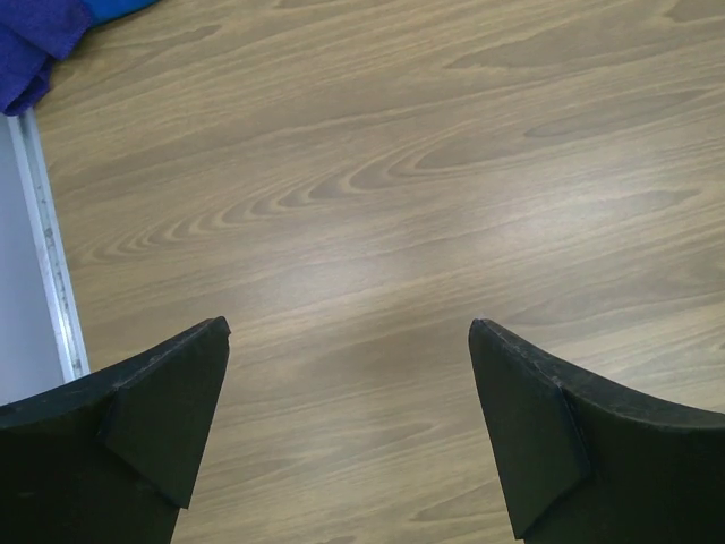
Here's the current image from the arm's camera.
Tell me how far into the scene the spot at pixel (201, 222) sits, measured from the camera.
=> 37.7 centimetres.
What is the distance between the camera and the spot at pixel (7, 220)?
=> 37.6 centimetres.
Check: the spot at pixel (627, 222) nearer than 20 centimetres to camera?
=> No.
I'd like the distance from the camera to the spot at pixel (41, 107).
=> 38.5 centimetres.
